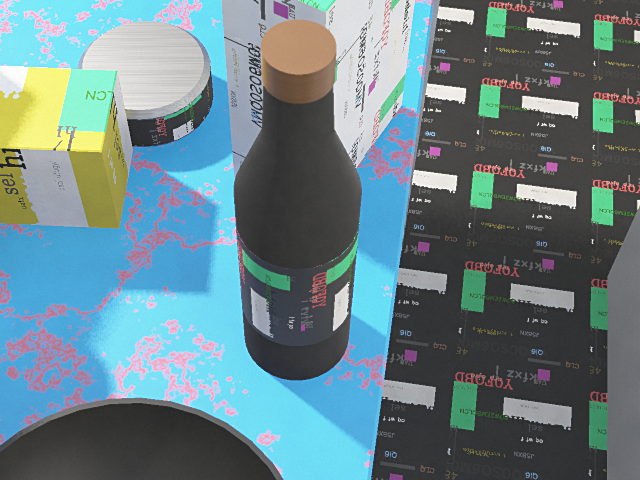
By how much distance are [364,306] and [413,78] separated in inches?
7.23

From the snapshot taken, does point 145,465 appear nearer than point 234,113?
Yes

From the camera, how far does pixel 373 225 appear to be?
2.160 feet

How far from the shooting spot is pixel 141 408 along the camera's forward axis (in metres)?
0.542

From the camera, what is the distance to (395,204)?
0.668m

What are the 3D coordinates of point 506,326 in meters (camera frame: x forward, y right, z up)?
(1.682, 0.292, -0.136)

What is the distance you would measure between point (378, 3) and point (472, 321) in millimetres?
1155

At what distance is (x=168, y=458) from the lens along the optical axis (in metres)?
0.550

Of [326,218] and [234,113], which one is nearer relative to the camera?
[326,218]

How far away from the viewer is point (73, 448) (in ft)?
1.784

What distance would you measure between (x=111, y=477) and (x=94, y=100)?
21.1 cm

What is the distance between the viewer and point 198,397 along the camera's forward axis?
1.938 feet

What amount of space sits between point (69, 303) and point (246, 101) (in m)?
0.156

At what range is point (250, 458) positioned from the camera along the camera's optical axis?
1.738 ft

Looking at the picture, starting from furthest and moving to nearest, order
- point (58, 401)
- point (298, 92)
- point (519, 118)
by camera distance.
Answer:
point (519, 118) → point (58, 401) → point (298, 92)

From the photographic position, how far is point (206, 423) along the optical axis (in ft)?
1.762

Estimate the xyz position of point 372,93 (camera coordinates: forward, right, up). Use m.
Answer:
(0.642, 0.031, 0.088)
